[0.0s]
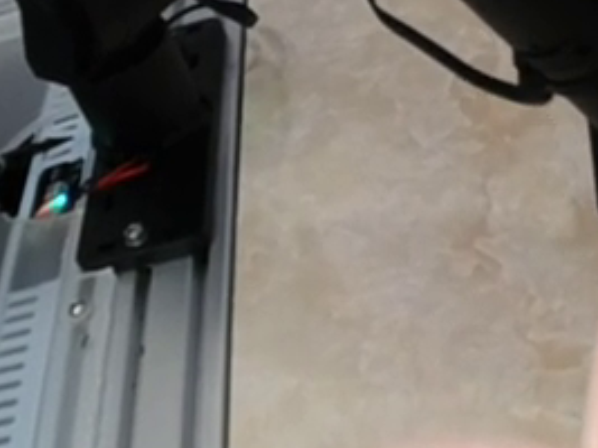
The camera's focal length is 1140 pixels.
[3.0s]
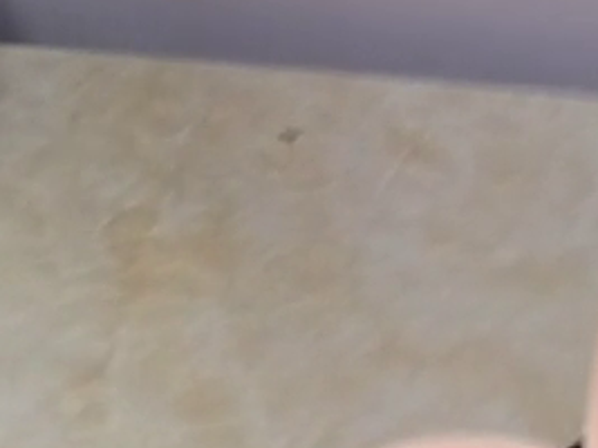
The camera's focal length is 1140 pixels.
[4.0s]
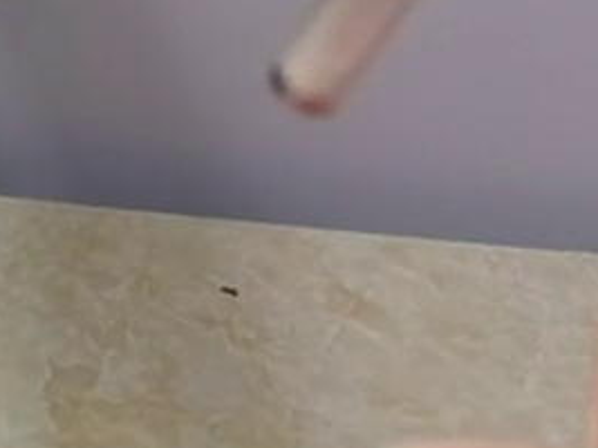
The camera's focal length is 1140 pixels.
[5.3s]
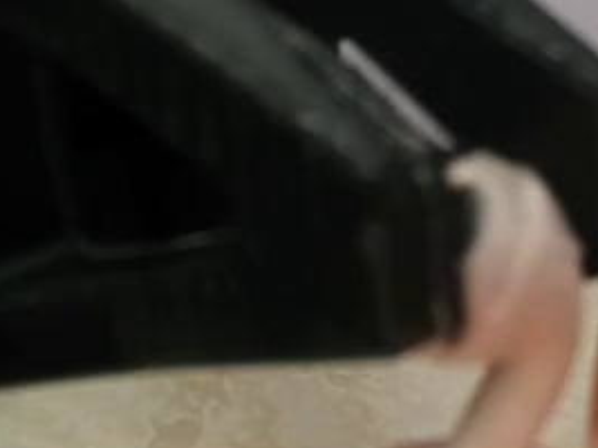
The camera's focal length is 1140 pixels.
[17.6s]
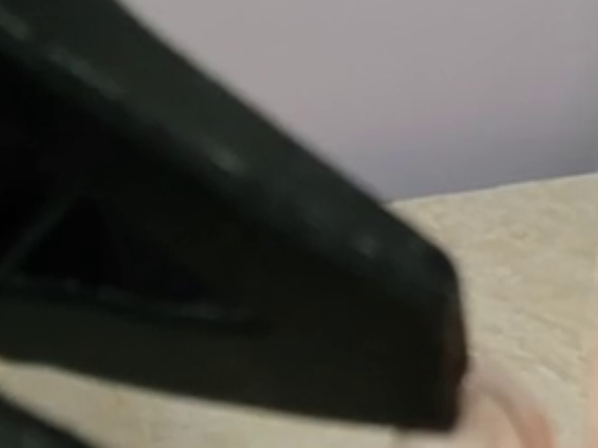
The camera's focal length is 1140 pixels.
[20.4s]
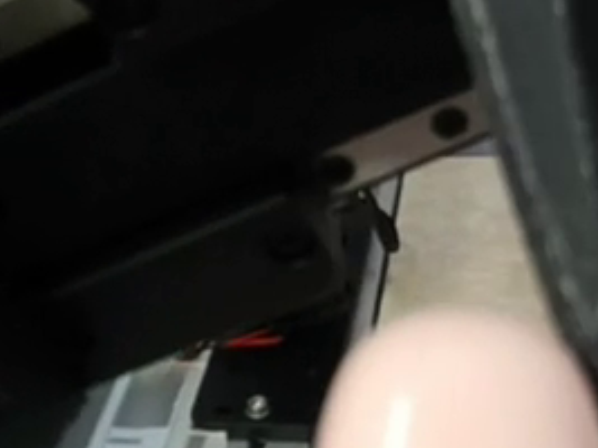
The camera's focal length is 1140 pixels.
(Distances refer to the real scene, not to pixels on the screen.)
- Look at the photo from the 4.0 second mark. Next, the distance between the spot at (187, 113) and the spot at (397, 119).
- 0.150 m or so.
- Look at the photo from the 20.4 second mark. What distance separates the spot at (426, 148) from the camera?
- I'd say 0.172 m.
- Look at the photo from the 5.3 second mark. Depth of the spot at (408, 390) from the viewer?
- 0.652 m from the camera.
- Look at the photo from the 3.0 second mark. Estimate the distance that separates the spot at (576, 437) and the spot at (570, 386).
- Best guess: 0.039 m.
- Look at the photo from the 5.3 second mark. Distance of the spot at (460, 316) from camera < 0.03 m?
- No.
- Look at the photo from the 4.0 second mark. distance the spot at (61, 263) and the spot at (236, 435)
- Somewhere around 0.175 m.
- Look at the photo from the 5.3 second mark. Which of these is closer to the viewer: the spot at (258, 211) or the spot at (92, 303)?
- The spot at (258, 211), by the look of it.
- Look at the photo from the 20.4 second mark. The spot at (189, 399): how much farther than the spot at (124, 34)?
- By about 0.434 m.
